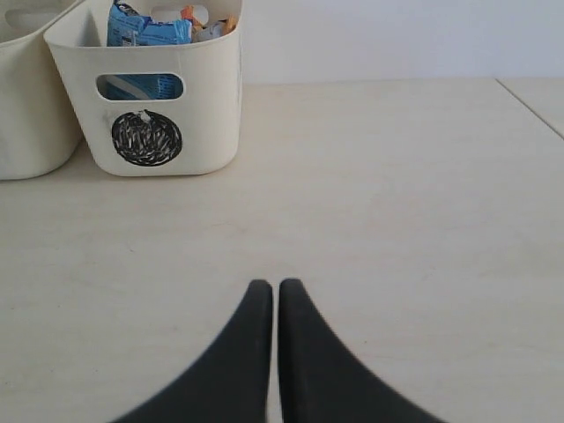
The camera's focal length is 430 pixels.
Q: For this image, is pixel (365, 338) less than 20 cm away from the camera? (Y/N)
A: N
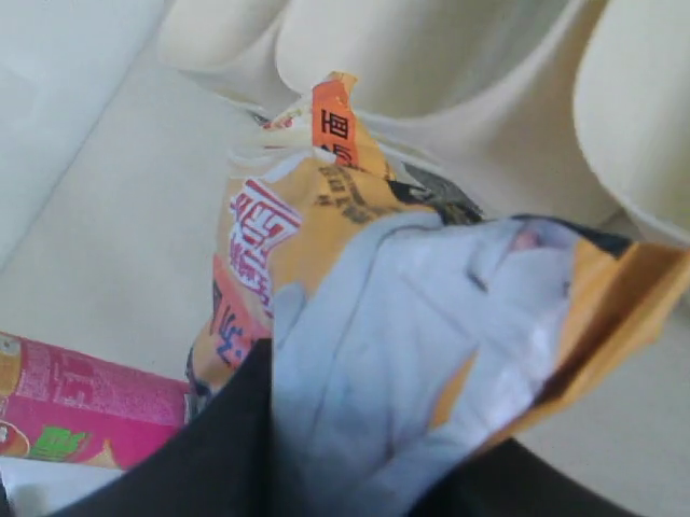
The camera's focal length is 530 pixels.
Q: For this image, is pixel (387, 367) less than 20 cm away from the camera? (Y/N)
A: Y
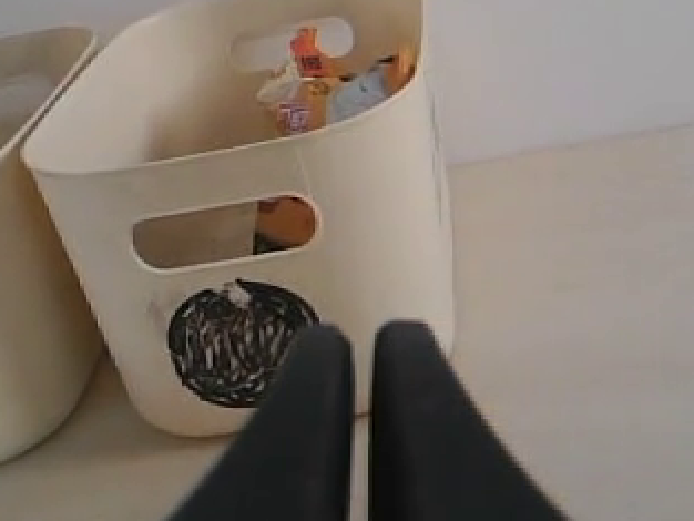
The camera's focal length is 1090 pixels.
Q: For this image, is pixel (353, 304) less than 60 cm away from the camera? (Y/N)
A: Y
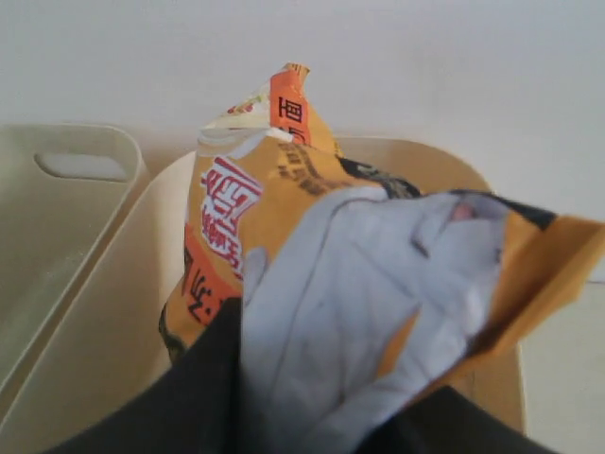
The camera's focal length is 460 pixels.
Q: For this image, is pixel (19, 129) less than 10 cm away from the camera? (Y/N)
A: N
